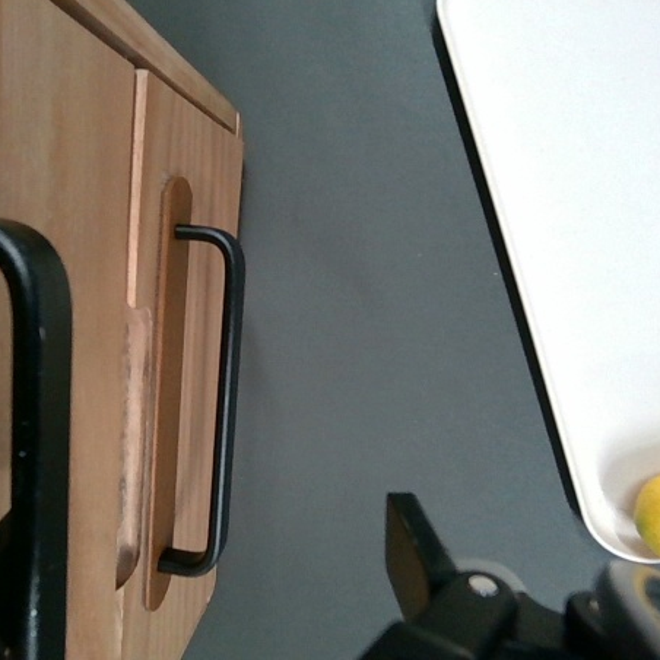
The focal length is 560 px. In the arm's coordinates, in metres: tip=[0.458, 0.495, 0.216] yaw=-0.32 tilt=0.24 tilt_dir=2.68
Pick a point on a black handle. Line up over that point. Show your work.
Black handle: pixel (29, 595)
Going straight down, the gripper lands at: (318, 354)
Offset right in the image ≈ -0.024 m
Offset up in the image ≈ -0.001 m
Image right, in the arm's axes = (cos(yaw), sin(yaw)) = (cos(-0.32), sin(-0.32)) = (0.949, -0.315)
Image up, in the arm's axes = (-sin(yaw), cos(yaw)) = (0.315, 0.949)
Move = offset right × image right + offset up × image up = -0.024 × (0.949, -0.315) + (-0.001) × (0.315, 0.949) = (-0.023, 0.007) m
Target = tip + move = (0.458, 0.495) + (-0.023, 0.007) = (0.435, 0.502) m
Length of the move = √((-0.023)² + 0.007²) = 0.024 m
Lined up already (within 0.02 m)? 0.024 ≥ 0.02, so no
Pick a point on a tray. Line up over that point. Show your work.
Tray: pixel (581, 54)
Going straight down, the gripper lands at: (318, 354)
Offset right in the image ≈ 0.155 m
Offset up in the image ≈ 0.180 m
Image right, in the arm's axes = (cos(yaw), sin(yaw)) = (cos(-0.32), sin(-0.32)) = (0.949, -0.315)
Image up, in the arm's axes = (-sin(yaw), cos(yaw)) = (0.315, 0.949)
Move = offset right × image right + offset up × image up = 0.155 × (0.949, -0.315) + 0.180 × (0.315, 0.949) = (0.204, 0.122) m
Target = tip + move = (0.458, 0.495) + (0.204, 0.122) = (0.662, 0.617) m
Length of the move = √(0.204² + 0.122²) = 0.238 m
Lined up already (within 0.02 m)? 0.238 ≥ 0.02, so no
